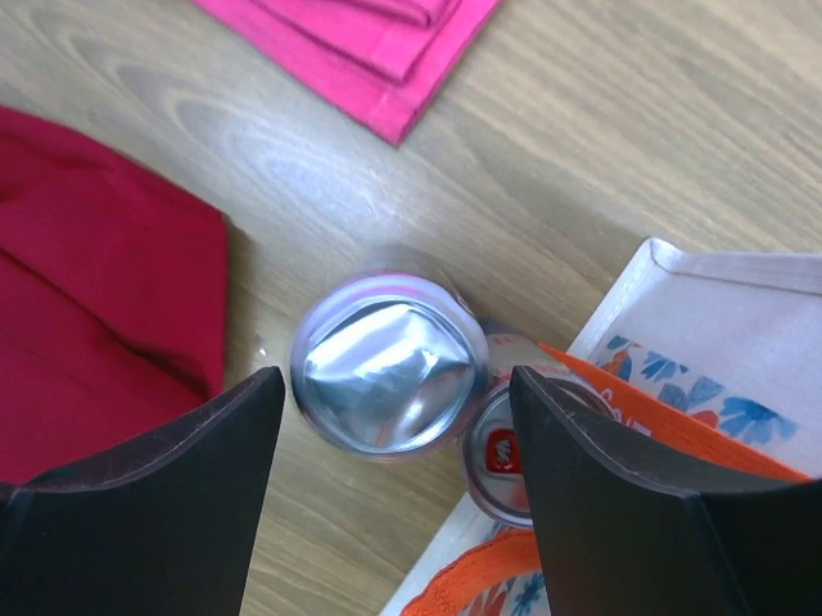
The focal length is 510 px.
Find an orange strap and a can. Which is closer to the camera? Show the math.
Orange strap: at (506, 557), depth ≈ 16.7 cm
Can: at (389, 353), depth ≈ 13.3 cm
Comparison: 13.3 < 16.7
Closer to the camera: can
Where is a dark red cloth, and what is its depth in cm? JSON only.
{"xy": [116, 257], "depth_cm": 25.8}
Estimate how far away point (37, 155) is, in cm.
24.7
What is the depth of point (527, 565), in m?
0.164
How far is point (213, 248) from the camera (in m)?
0.247
